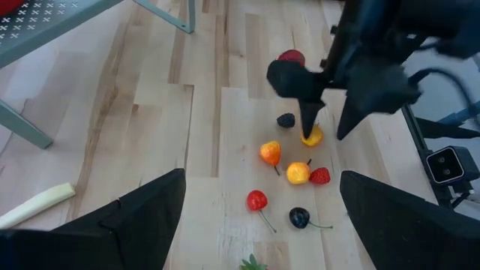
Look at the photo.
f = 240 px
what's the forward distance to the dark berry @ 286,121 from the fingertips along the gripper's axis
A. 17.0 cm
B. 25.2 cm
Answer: B
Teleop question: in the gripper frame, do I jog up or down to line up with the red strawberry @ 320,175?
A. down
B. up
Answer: A
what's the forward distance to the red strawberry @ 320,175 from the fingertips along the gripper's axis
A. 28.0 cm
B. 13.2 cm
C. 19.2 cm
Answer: C
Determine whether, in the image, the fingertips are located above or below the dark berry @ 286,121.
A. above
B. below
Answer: B
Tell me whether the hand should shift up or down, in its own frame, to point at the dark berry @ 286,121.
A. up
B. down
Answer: B
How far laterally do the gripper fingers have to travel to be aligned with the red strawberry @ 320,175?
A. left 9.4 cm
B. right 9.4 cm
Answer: B
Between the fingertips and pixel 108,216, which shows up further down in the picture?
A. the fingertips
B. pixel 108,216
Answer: B
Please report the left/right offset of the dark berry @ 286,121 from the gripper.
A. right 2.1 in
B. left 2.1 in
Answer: A
